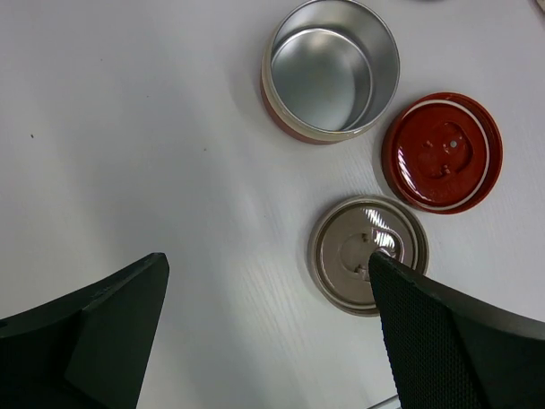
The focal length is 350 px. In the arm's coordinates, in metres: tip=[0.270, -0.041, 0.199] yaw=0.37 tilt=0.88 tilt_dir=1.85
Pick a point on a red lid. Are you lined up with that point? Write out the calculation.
Red lid: at (442, 152)
Spot straight below the gripper: (247, 236)
Error right in the image ≈ 0.193 m
Error up in the image ≈ 0.082 m
Image right, in the arm's axes = (cos(yaw), sin(yaw)) = (cos(0.37), sin(0.37)) = (0.932, 0.362)
Image up, in the arm's axes = (-sin(yaw), cos(yaw)) = (-0.362, 0.932)
Move = error right · image right + error up · image up = 0.193 · (0.932, 0.362) + 0.082 · (-0.362, 0.932) = (0.150, 0.146) m
Goal = tip + move = (0.270, -0.041) + (0.150, 0.146) = (0.420, 0.105) m
Length of the move = √(0.150² + 0.146²) = 0.209 m
Lined up (within 0.02 m)? 0.209 ≥ 0.02, so no
